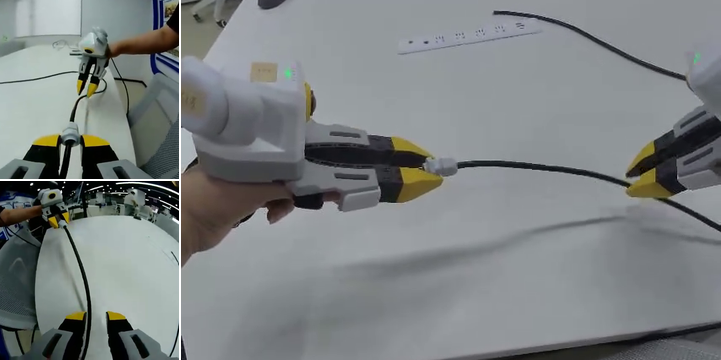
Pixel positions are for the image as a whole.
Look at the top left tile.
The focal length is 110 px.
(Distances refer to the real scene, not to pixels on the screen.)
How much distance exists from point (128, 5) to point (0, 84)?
2.472 metres

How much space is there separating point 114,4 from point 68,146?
97.02 inches

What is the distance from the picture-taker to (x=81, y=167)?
0.181 m

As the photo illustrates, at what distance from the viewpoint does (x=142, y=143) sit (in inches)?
9.62

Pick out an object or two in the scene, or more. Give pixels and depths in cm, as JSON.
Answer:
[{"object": "gland", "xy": [69, 133], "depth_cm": 10.6}]

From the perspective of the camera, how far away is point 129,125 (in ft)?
1.084

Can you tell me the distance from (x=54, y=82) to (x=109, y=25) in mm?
2000

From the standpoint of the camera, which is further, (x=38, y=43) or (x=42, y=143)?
(x=38, y=43)

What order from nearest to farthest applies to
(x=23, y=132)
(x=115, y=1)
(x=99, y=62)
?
(x=23, y=132) → (x=99, y=62) → (x=115, y=1)

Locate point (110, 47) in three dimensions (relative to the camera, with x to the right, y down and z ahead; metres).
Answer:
(0.074, -0.138, 0.347)

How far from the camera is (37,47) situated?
1.544 m

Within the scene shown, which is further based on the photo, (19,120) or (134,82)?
(134,82)

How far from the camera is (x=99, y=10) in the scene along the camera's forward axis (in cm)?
181.1

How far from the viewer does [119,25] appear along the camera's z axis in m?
1.934

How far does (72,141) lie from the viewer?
0.336ft

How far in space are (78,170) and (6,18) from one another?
128.07 inches

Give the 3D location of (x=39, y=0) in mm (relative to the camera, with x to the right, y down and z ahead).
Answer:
(-1014, -1994, 1694)

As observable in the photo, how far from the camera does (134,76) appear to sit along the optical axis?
7.975ft
